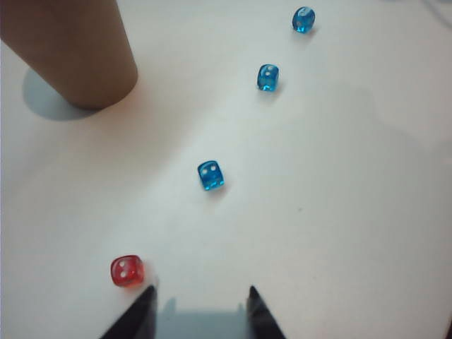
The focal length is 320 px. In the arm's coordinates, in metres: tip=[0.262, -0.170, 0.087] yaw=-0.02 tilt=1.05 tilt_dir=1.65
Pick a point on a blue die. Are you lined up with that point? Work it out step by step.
Blue die: at (210, 176)
Spot straight below the gripper: (231, 320)
Error right in the image ≈ -0.009 m
Error up in the image ≈ 0.066 m
Image right, in the arm's axes = (cos(yaw), sin(yaw)) = (cos(-0.02), sin(-0.02)) = (1.000, -0.020)
Image up, in the arm's axes = (-sin(yaw), cos(yaw)) = (0.020, 1.000)
Move = error right · image right + error up · image up = -0.009 · (1.000, -0.020) + 0.066 · (0.020, 1.000) = (-0.008, 0.066) m
Target = tip + move = (0.262, -0.170) + (-0.008, 0.066) = (0.254, -0.104) m
Length of the move = √((-0.008)² + 0.066²) = 0.066 m
Lined up (within 0.02 m)? 0.066 ≥ 0.02, so no
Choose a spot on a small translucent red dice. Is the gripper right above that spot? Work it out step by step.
Small translucent red dice: at (128, 272)
Spot straight below the gripper: (231, 320)
Error right in the image ≈ -0.044 m
Error up in the image ≈ 0.018 m
Image right, in the arm's axes = (cos(yaw), sin(yaw)) = (cos(-0.02), sin(-0.02)) = (1.000, -0.020)
Image up, in the arm's axes = (-sin(yaw), cos(yaw)) = (0.020, 1.000)
Move = error right · image right + error up · image up = -0.044 · (1.000, -0.020) + 0.018 · (0.020, 1.000) = (-0.044, 0.019) m
Target = tip + move = (0.262, -0.170) + (-0.044, 0.019) = (0.218, -0.151) m
Length of the move = √((-0.044)² + 0.019²) = 0.048 m
Lined up (within 0.02 m)? 0.048 ≥ 0.02, so no
